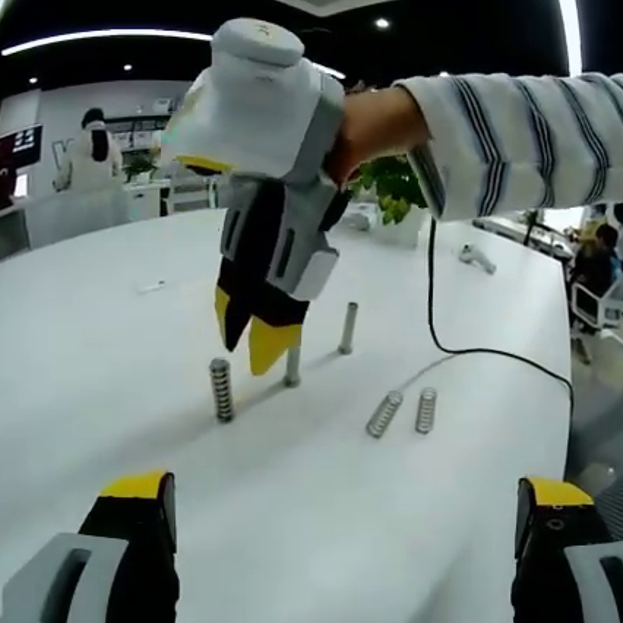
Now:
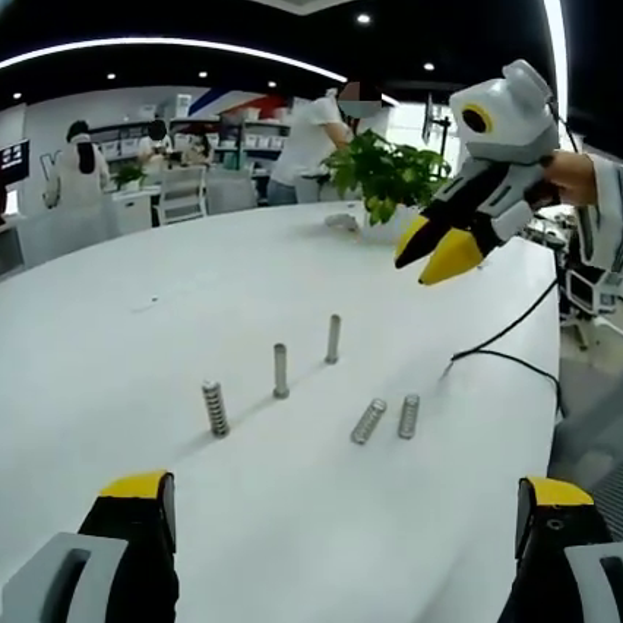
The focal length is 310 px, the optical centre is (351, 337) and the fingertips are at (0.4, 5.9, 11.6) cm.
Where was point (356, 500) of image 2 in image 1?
[369, 497]
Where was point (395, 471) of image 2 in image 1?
[407, 466]
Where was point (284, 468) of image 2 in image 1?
[293, 459]
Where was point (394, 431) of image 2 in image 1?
[410, 425]
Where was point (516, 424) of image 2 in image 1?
[533, 425]
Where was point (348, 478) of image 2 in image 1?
[358, 472]
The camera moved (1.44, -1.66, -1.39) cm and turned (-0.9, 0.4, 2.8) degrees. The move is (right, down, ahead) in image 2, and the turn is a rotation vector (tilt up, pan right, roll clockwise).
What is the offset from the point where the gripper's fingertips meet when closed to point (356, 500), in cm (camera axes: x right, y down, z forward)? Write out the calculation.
In image 1: (369, 497)
Lens distortion: too large to triangulate
Depth by eye ≈ 21.5 cm
Right of the camera ≈ 0.3 cm
Down from the camera ≈ 12.6 cm
Offset = (right, down, depth) - fingertips = (0.3, 12.6, 21.5) - (0.4, 5.9, 11.6) = (-0.1, 6.7, 9.9) cm
Between the fingers? no
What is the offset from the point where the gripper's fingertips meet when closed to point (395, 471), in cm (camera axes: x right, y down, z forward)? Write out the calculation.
In image 1: (407, 466)
Lens distortion: too large to triangulate
Depth by eye ≈ 24.2 cm
Right of the camera ≈ 3.7 cm
Down from the camera ≈ 11.3 cm
Offset = (right, down, depth) - fingertips = (3.7, 11.3, 24.2) - (0.4, 5.9, 11.6) = (3.3, 5.4, 12.6) cm
Between the fingers? no
